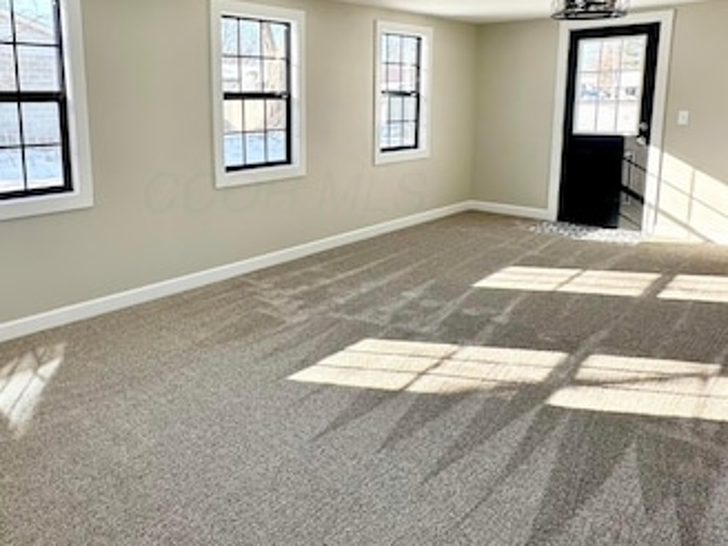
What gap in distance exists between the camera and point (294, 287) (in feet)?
14.4

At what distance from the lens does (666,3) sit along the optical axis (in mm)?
5534

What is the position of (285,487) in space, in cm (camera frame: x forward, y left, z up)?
(224, 31, -75)

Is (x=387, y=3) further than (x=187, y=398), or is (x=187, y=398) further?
(x=387, y=3)

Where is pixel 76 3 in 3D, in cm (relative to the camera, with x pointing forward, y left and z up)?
(316, 173, 162)

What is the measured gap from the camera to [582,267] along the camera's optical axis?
5.12 m

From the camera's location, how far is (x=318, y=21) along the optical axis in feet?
16.0

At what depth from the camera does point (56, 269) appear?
346 cm

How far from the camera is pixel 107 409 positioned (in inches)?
104

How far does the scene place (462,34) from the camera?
6.59 meters

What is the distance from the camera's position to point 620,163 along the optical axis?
6276mm

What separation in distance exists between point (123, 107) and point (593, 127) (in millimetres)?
4804

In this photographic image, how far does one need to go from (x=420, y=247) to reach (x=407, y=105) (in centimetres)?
167

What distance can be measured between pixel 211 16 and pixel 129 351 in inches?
94.8

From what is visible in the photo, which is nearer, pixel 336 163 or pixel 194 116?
pixel 194 116

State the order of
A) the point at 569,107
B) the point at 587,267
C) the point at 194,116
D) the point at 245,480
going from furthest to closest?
the point at 569,107, the point at 587,267, the point at 194,116, the point at 245,480

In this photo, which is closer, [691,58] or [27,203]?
[27,203]

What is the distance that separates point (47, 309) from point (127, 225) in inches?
28.6

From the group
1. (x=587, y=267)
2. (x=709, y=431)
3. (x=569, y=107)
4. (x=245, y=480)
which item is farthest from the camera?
(x=569, y=107)

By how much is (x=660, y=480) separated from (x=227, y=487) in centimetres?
155

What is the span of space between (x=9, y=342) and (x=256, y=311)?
148 cm

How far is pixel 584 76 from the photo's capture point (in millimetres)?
6252

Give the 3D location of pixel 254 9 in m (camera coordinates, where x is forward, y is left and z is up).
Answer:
(4.25, 0.86, 2.04)
